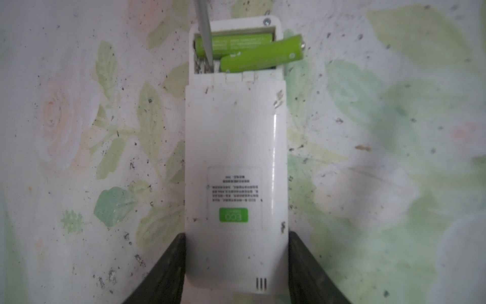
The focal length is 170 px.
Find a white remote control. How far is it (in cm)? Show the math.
Location: (234, 147)
Endpoints: (185, 160), (287, 160)
Span in pixels = 287 − 185 = 102 px
Actual span ≈ 5.3 cm
Distance from the camera = focal length × actual span ÷ span in pixels = 170 × 5.3 ÷ 102 = 8.8 cm
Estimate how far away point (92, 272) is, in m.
0.155
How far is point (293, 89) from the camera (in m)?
0.100
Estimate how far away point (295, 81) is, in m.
0.099
